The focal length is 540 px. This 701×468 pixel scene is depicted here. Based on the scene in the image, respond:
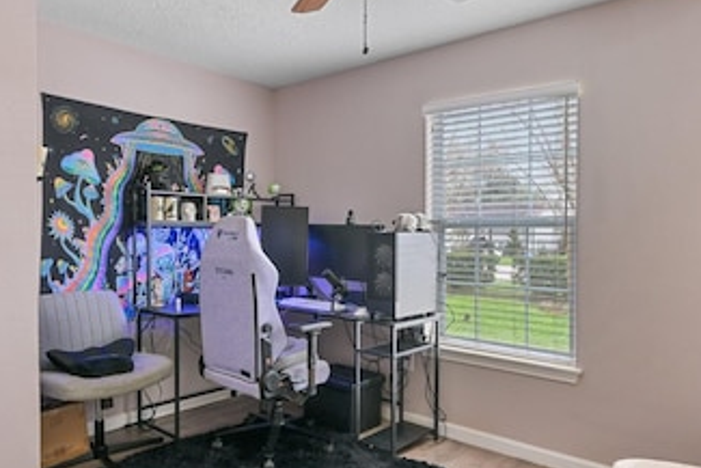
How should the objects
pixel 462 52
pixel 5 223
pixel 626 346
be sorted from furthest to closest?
pixel 462 52 → pixel 626 346 → pixel 5 223

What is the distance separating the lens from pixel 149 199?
3370 millimetres

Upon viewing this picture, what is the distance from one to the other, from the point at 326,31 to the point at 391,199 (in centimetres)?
115

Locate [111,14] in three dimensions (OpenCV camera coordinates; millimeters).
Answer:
(-1299, -1186, 2810)

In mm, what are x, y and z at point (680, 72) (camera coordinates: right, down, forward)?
(1494, -743, 2608)

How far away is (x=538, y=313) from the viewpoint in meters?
3.07

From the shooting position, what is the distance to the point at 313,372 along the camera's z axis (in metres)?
2.87

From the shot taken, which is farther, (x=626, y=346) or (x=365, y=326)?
(x=365, y=326)

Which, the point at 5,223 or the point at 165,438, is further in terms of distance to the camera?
the point at 165,438

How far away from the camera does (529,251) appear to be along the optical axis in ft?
10.2

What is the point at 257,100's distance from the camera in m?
4.22

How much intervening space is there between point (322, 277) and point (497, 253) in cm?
113

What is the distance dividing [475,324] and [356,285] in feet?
2.45

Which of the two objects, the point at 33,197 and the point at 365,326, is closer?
the point at 33,197

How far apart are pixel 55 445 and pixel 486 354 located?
237cm

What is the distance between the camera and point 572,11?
290cm

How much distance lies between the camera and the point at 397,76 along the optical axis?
11.8 feet

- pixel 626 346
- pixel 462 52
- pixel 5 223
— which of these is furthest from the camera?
pixel 462 52

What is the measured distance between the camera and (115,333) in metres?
3.16

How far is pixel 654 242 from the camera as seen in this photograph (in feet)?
8.81

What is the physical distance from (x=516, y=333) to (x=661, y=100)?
1386 mm

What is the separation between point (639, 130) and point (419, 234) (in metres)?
1.19

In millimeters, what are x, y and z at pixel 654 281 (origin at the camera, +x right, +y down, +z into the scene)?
(1419, 222, 2689)
